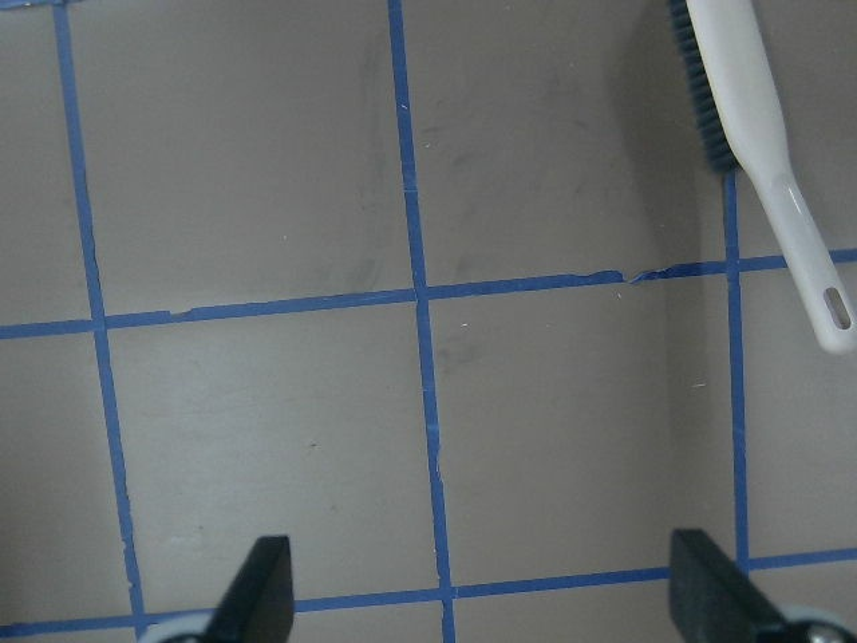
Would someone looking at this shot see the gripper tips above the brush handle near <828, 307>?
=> no
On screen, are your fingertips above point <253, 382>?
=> no
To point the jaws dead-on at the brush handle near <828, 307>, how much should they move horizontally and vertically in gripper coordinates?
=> right: 9.4 inches, then up: 1.8 inches
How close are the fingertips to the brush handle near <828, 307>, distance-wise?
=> 13.4 inches
